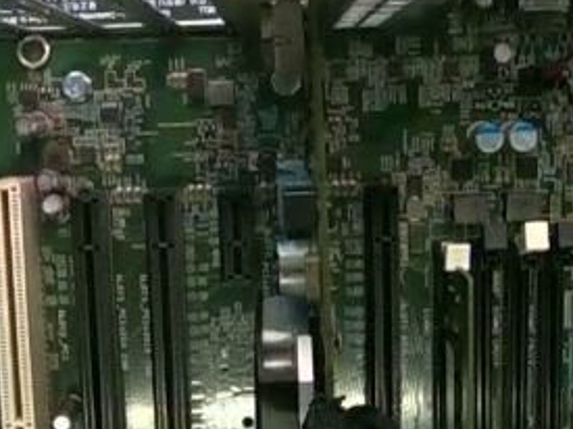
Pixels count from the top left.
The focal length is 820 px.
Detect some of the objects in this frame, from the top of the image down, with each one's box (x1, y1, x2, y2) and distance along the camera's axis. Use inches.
- black memory slot: [363, 185, 400, 423]; 9.1 in
- black memory slot: [217, 190, 260, 281]; 9.2 in

